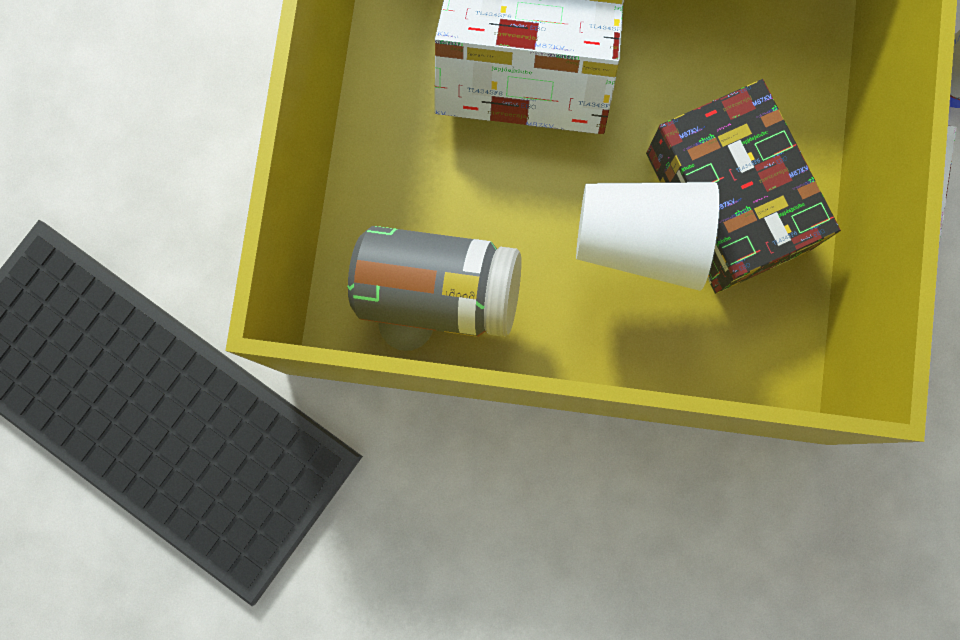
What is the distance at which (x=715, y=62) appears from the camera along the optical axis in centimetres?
77.9

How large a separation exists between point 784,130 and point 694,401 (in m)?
0.231

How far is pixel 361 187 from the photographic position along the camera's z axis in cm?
77.1

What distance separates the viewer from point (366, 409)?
0.752 metres

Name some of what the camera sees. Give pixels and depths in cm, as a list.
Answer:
- keyboard [159,416]: 73.7 cm
- cup [651,229]: 63.9 cm

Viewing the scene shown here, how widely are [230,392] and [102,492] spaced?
0.380ft

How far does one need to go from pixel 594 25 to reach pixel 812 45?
193 mm

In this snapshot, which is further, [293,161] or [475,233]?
[475,233]

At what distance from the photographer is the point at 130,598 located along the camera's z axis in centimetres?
73.7

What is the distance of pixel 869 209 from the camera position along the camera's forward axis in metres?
0.690

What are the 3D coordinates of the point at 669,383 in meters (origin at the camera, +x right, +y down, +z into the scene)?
(0.139, 0.046, 0.747)

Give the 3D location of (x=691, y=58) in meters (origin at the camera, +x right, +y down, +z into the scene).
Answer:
(0.162, -0.200, 0.779)

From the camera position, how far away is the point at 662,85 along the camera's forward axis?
2.549 ft

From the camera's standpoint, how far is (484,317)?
66.5 cm

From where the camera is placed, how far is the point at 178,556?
0.740 m

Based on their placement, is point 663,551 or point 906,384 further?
point 663,551

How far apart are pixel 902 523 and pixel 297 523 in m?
0.434

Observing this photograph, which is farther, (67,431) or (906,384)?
(67,431)
